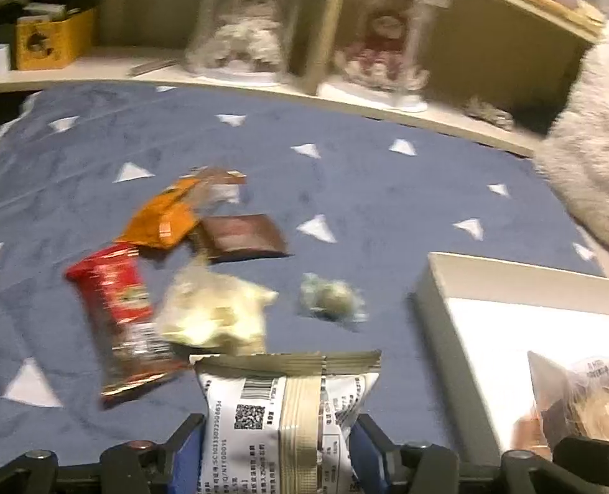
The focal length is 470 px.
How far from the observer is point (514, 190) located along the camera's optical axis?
66.0 cm

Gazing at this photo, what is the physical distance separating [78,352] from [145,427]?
76 mm

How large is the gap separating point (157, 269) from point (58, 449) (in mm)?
178

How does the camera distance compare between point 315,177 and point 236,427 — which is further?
point 315,177

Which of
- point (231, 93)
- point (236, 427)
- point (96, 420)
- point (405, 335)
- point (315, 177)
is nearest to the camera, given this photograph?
point (236, 427)

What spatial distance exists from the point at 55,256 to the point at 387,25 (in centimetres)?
65.8

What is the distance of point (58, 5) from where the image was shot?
2.051 ft

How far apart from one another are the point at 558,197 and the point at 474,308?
38.7cm

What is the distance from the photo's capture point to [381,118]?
74.9 cm

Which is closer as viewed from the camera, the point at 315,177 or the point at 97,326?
the point at 97,326

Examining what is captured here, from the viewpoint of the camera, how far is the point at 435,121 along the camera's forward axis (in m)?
0.761

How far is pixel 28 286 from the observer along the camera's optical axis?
321 millimetres

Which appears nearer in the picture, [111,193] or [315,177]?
[111,193]

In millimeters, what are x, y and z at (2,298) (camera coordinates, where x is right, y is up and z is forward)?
(-232, -32, 303)

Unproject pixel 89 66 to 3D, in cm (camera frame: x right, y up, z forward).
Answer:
(-36.3, 32.7, 70.5)

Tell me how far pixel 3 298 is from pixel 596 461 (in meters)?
0.388

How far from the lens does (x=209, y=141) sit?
0.543 meters

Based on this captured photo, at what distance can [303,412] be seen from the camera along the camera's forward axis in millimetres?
131

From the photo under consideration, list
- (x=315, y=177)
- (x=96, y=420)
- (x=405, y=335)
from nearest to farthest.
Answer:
(x=96, y=420) < (x=405, y=335) < (x=315, y=177)

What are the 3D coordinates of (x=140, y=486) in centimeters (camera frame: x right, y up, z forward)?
(-3.1, -4.4, 7.5)

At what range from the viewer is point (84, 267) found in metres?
0.333

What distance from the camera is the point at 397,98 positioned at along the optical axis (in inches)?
29.65

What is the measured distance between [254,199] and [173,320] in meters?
0.197
